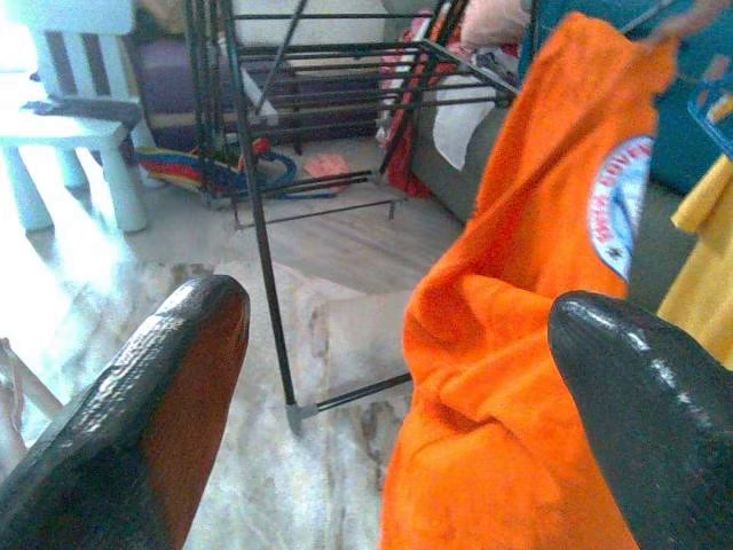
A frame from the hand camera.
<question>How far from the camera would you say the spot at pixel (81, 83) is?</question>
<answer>122.7 centimeters</answer>
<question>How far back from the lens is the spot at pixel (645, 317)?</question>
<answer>7.9 centimeters</answer>
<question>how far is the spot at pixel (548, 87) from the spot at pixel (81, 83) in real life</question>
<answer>134.8 centimeters</answer>
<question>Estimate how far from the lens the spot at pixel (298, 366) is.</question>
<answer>98.8 centimeters</answer>
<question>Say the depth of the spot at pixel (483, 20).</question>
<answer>120.0 centimeters</answer>
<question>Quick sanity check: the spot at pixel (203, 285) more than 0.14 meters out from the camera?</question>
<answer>no</answer>
